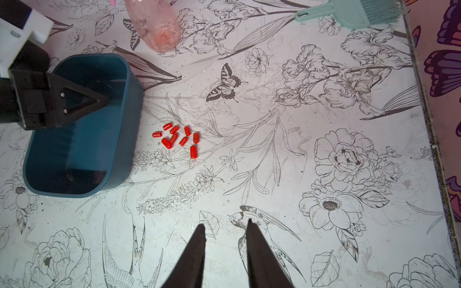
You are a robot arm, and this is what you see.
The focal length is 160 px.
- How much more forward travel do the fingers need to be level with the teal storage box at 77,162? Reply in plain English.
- Approximately 8.6 inches.
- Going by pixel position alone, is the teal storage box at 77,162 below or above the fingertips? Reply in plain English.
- In the camera image, the teal storage box at 77,162 is above the fingertips.
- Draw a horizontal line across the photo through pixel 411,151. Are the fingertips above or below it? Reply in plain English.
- The fingertips appear below pixel 411,151 in the photo.
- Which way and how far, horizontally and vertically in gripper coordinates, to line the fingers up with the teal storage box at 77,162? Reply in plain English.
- Go 12.3 inches left and 4.0 inches down.
